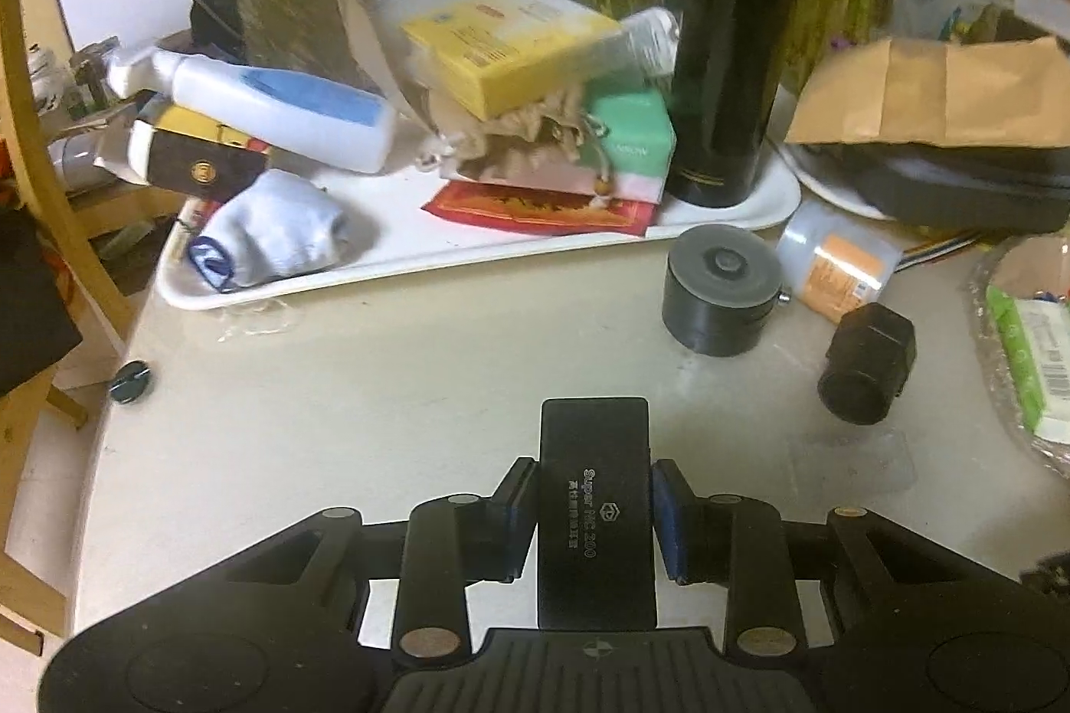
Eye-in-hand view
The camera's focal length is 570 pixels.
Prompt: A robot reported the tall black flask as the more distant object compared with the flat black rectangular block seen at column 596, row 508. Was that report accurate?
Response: Yes

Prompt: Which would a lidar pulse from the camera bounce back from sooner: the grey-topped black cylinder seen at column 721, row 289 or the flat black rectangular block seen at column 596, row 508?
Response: The flat black rectangular block

